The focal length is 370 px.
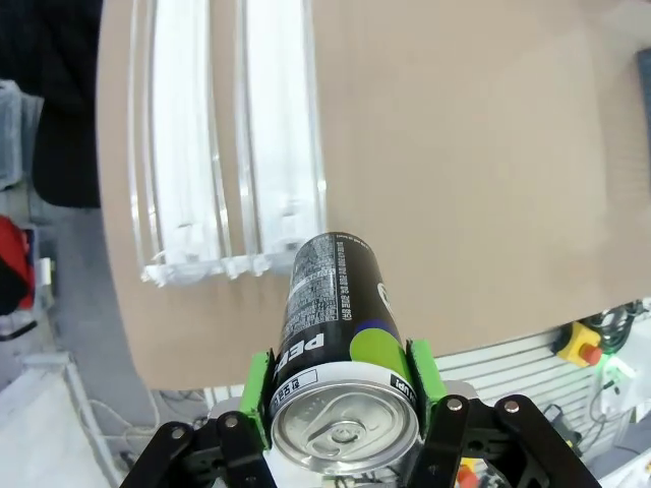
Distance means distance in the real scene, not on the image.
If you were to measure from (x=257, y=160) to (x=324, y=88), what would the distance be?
114 mm

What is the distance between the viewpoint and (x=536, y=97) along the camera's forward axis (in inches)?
16.47

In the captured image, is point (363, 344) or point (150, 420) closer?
point (363, 344)

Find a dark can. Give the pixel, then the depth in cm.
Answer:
(340, 336), 12.7 cm

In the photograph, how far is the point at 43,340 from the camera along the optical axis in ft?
4.21

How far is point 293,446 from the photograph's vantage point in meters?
0.12

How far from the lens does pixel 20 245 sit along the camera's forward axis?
1.04 m

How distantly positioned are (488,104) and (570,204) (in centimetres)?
19.3

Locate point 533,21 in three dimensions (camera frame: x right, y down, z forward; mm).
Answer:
(290, -350, 394)

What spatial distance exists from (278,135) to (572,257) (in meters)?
0.45

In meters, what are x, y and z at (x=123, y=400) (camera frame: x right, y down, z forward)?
(-0.928, 0.606, 1.373)

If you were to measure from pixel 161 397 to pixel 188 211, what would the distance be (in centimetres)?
130.1

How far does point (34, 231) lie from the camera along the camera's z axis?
1.08m

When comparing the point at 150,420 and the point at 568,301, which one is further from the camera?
the point at 150,420

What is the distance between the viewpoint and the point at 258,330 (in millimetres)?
441

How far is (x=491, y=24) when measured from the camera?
39.2 cm

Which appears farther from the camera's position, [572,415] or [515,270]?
[572,415]

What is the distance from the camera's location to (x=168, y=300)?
1.380ft
